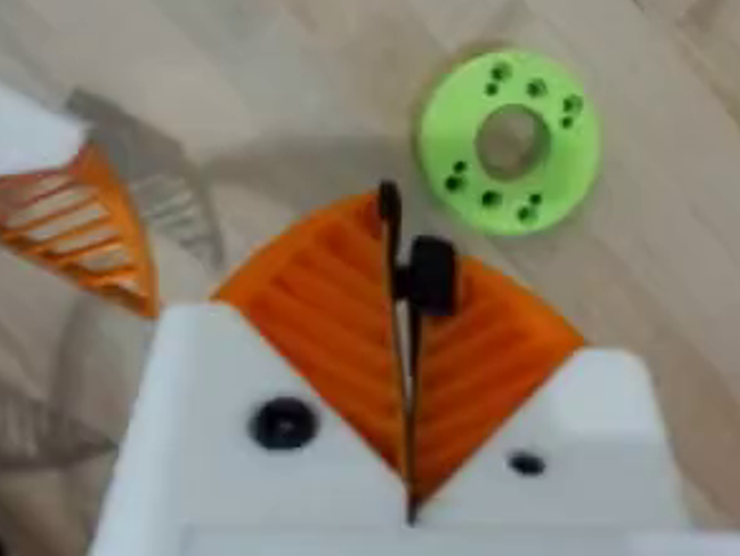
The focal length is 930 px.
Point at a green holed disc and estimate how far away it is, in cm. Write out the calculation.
Pixel: (508, 132)
Edges: (455, 69), (564, 214)
Size in pixels = √((564 - 455)² + (214 - 69)²) = 181 px
Actual size ≈ 8.7 cm
Depth = focal length × actual size / size in pixels = 930 × 8.7 / 181 = 44.7 cm
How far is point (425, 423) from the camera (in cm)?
15.4
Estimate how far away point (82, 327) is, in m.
0.44
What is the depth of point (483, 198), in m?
0.45
